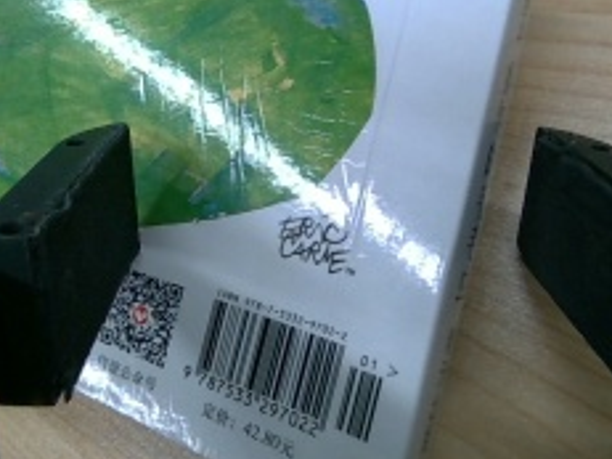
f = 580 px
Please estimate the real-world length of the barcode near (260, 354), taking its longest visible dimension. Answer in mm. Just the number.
20
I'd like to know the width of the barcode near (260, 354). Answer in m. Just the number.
0.011
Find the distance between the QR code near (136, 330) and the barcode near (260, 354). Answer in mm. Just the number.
21
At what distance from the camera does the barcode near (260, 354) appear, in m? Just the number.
0.085
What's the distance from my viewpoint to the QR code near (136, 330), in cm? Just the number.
9.0
